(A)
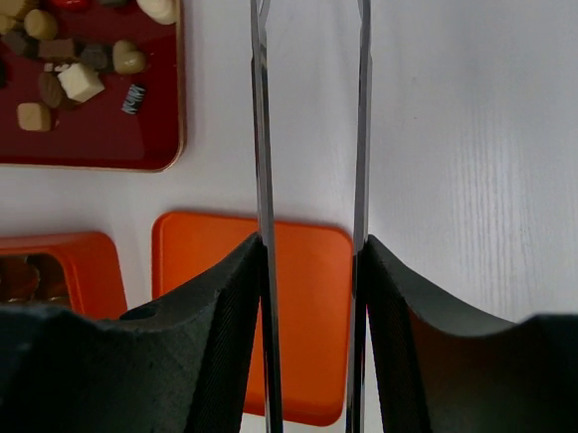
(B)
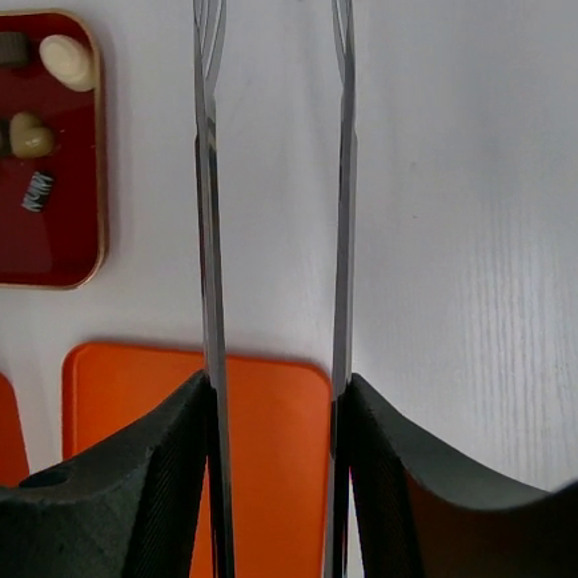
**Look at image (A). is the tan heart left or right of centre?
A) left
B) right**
A

